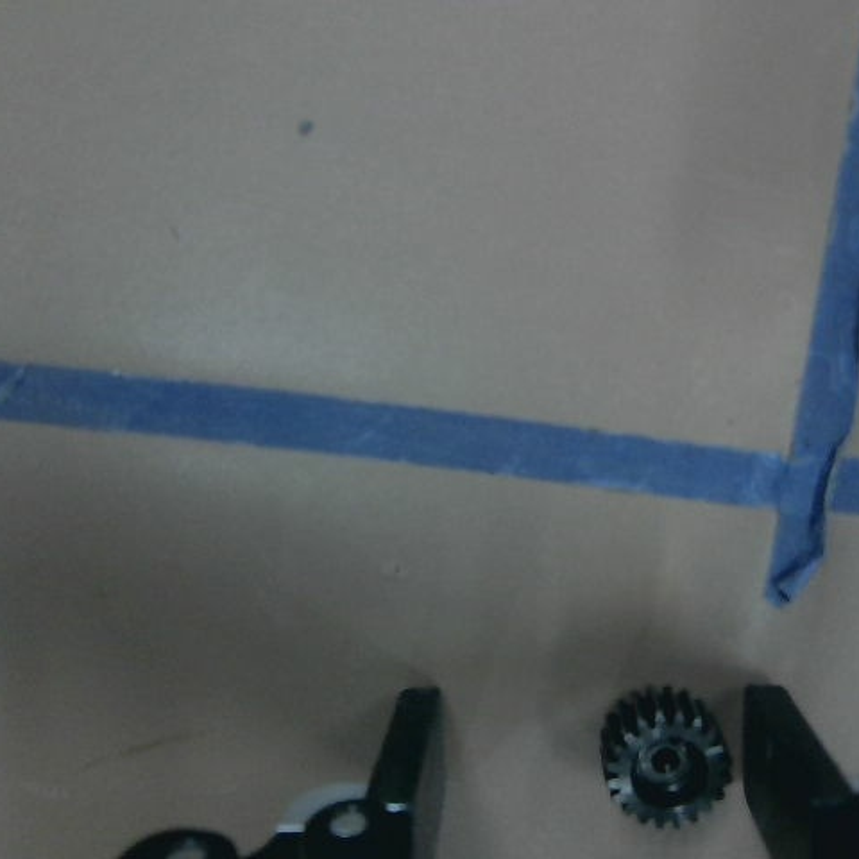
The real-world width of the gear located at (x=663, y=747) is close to 0.02 meters.
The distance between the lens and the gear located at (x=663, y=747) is 0.15 meters.
